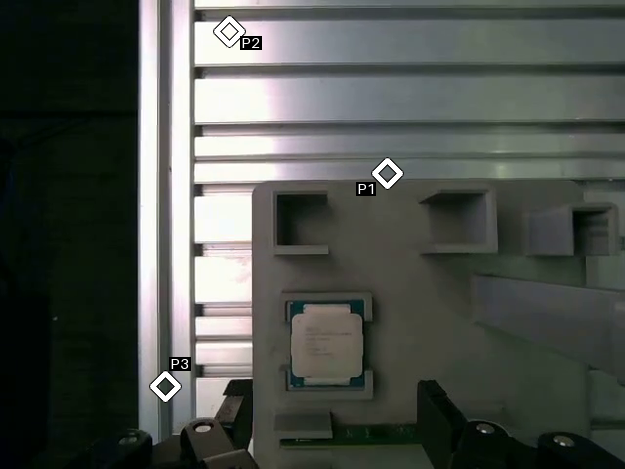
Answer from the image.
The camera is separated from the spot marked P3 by 25.5 cm.
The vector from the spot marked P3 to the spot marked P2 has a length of 24.2 cm.
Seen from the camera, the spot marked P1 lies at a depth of 26.0 cm.
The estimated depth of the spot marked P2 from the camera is 26.2 cm.
